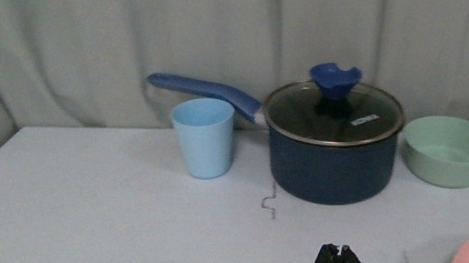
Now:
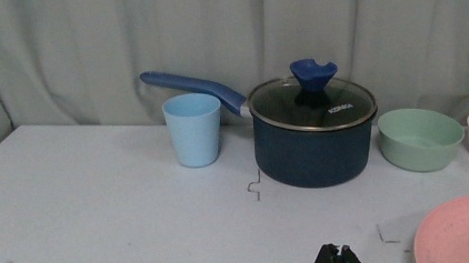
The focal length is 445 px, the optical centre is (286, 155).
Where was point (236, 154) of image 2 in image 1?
[250, 164]
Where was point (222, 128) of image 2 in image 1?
[236, 133]
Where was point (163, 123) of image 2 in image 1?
[173, 128]
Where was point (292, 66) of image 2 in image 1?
[312, 71]
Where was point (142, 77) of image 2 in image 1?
[151, 79]
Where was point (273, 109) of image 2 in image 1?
[291, 119]
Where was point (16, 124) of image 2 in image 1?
[18, 126]
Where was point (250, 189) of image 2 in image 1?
[265, 205]
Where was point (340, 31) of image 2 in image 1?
[365, 32]
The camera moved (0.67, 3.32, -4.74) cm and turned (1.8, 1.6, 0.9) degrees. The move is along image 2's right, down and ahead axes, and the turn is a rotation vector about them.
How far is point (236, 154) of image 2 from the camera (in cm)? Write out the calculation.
Match in image 1: (250, 164)
Lens distortion: small
With the camera's turn undone = (250, 164) rotated by (-1.8, -1.6, -0.9) degrees = (238, 179)
Parallax in y = 179 − 154 = 25 px
Pixels from centre = 179 − 155 = 24 px
Depth = (focal length × move down − pixels from centre × move ahead) / parallax = (445 × 3.32 − 24 × (-4.74)) / 25 = (1477.4 − (-113.76)) / 25 = 1591.16 / 25 = 63.6 cm
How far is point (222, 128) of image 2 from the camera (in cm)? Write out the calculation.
Match in image 1: (236, 133)
Lens distortion: small
With the camera's turn undone = (236, 133) rotated by (-1.8, -1.6, -0.9) degrees = (223, 148)
Parallax in y = 148 − 128 = 20 px
Pixels from centre = 148 − 155 = -7 px
Depth = (focal length × move down − pixels from centre × move ahead) / parallax = (445 × 3.32 − (-7) × (-4.74)) / 20 = (1477.4 − 33.18) / 20 = 1444.22 / 20 = 72.2 cm
